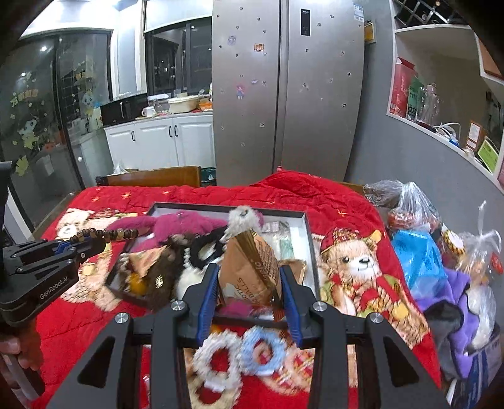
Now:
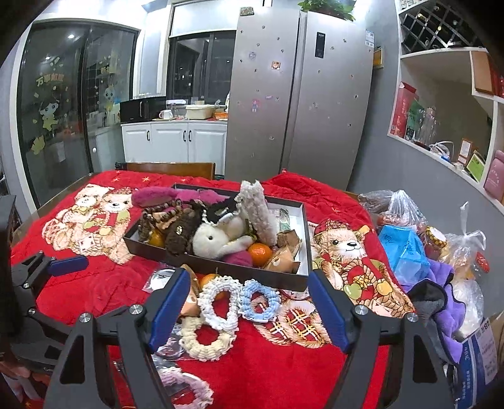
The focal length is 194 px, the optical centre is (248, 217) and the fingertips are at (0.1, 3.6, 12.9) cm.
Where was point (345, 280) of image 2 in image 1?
[357, 306]
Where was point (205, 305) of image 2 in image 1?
[202, 369]
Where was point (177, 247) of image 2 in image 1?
[160, 301]
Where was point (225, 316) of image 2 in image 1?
[226, 373]
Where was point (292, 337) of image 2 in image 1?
[300, 384]
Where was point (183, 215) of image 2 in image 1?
[162, 259]
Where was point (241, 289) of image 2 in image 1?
[240, 344]
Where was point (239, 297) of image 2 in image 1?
[240, 353]
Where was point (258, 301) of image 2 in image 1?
[261, 348]
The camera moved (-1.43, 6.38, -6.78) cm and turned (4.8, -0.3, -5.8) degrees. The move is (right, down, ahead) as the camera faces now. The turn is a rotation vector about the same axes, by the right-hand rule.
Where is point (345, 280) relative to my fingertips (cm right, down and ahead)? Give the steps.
In image 1: (357, 306)
Lens distortion: too large to triangulate
Depth by eye ≈ 29.6 cm
Right of the camera ≈ 16.9 cm
Down from the camera ≈ 11.0 cm
From the fingertips = (right, down, depth) − fingertips = (16.9, 11.0, 29.6) − (0.1, 3.6, 12.9) = (16.8, 7.4, 16.7) cm
Would closing now pinch that exact spot? no
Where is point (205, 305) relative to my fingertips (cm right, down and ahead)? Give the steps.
In image 1: (202, 369)
Lens distortion: too large to triangulate
Depth by eye ≈ 20.7 cm
Right of the camera ≈ -5.1 cm
Down from the camera ≈ 10.4 cm
From the fingertips = (right, down, depth) − fingertips = (-5.1, 10.4, 20.7) − (0.1, 3.6, 12.9) = (-5.2, 6.8, 7.8) cm
Would closing now pinch that exact spot? no
